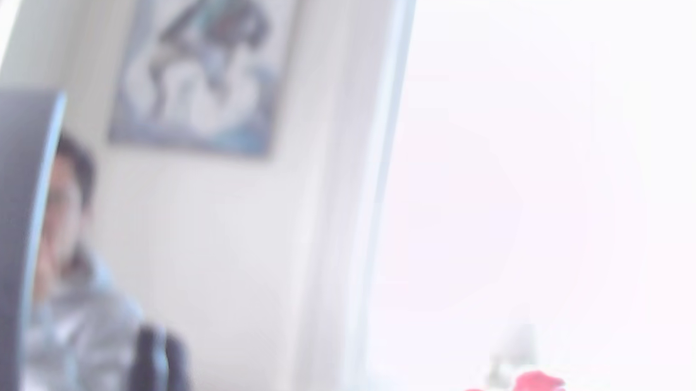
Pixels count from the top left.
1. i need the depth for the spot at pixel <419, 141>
1111 mm
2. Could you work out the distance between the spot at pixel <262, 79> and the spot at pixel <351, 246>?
264 mm
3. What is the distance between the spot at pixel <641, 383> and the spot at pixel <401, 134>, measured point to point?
511 mm
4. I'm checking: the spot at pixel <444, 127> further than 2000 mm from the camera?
No
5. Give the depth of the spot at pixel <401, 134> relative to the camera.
1114 mm
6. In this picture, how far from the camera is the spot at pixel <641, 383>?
1066 mm
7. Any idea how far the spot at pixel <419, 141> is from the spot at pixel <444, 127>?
42 mm
